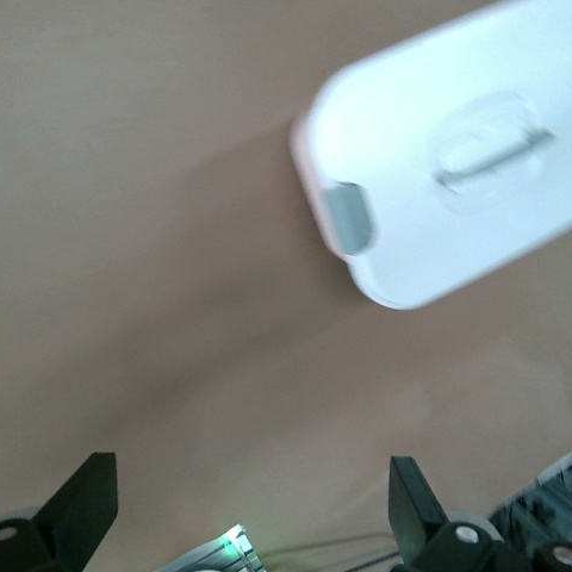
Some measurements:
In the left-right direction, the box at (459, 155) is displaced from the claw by 18.0 cm right.
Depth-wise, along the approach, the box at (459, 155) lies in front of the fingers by 29.7 cm.
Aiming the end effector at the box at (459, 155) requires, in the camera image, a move up.
